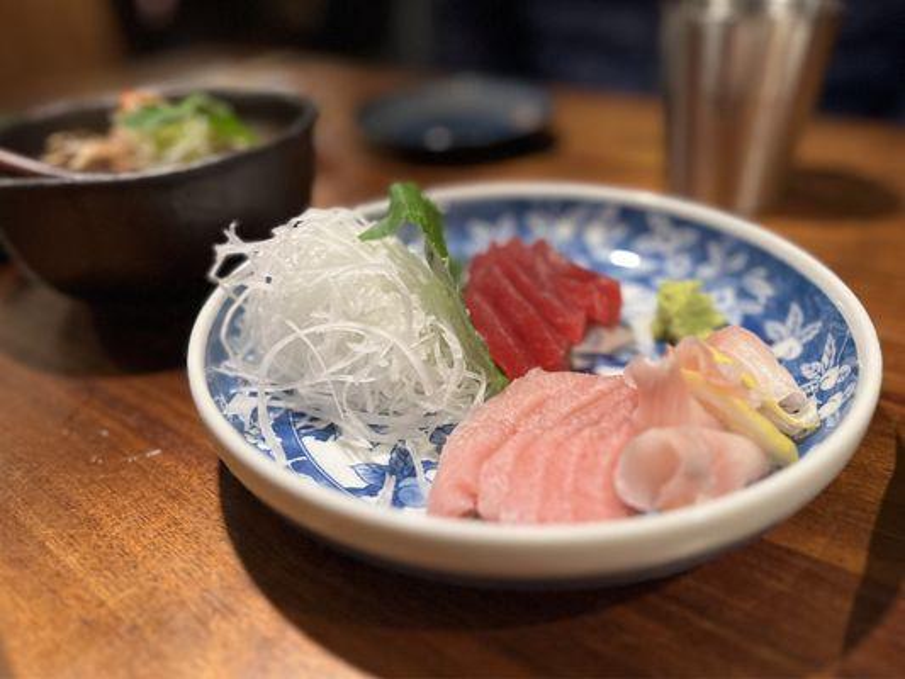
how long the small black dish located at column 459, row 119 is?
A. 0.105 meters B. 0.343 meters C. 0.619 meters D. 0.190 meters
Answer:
A
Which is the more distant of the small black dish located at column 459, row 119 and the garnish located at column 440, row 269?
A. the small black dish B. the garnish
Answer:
A
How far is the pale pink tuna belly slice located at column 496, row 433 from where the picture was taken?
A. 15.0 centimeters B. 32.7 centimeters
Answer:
B
